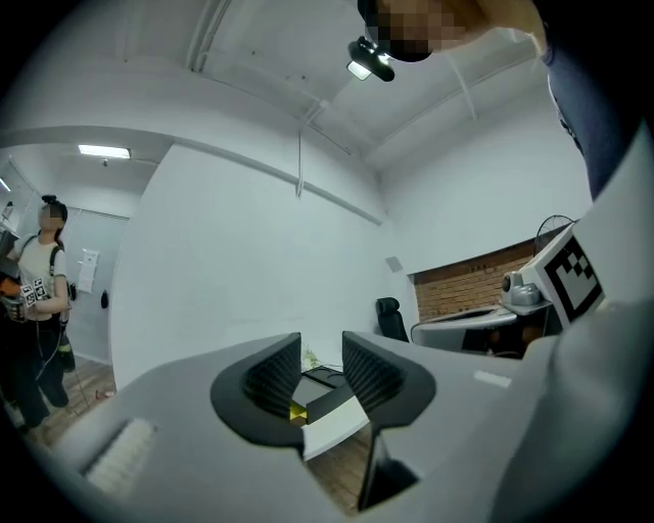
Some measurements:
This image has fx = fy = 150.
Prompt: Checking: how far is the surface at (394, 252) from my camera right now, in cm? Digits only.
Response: 196.7

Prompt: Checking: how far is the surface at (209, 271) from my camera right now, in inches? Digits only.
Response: 25.8

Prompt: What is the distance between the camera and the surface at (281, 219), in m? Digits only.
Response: 0.981

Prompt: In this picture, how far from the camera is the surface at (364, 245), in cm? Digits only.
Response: 152.5

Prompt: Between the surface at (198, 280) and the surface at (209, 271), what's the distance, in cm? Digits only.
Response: 7.1

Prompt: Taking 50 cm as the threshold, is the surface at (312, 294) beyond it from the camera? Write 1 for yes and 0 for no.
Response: 1

